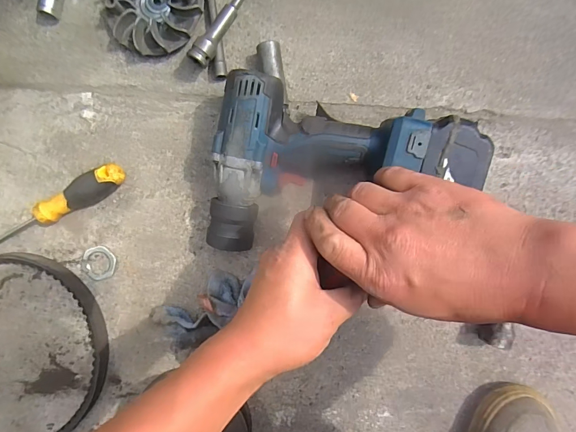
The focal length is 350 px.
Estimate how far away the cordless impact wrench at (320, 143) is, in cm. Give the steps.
Opposite edges: (215, 132), (482, 188)
Actual size across the view: about 27.9 cm
Apparent size = sqrt((482 - 215)^2 + (188 - 132)^2) = 273 px
Depth = focal length * actual size / apparent size = 350 * 27.9 / 273 = 35.8 cm
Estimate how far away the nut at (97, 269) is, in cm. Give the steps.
Opposite edges: (81, 263), (117, 263)
Actual size across the view: about 4.3 cm
Apparent size = 117 - 81 = 36 px
Depth = focal length * actual size / apparent size = 350 * 4.3 / 36 = 41.8 cm
